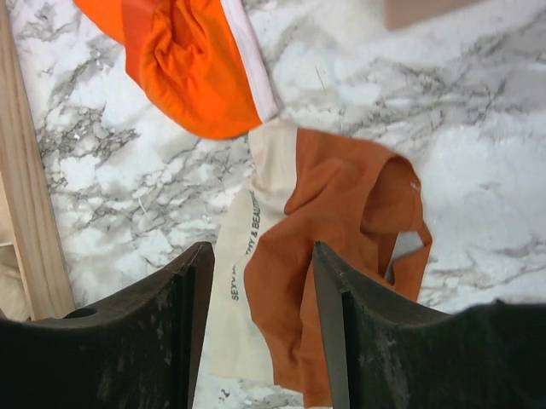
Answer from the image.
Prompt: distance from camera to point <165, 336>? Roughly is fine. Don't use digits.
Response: eight centimetres

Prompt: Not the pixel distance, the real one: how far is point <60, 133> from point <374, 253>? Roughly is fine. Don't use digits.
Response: thirty-eight centimetres

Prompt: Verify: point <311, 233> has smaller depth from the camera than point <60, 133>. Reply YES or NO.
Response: YES

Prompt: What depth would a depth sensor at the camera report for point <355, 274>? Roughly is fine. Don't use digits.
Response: ten centimetres

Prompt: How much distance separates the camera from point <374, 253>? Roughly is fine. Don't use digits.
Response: twenty-six centimetres

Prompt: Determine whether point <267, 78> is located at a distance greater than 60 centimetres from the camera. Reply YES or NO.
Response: NO

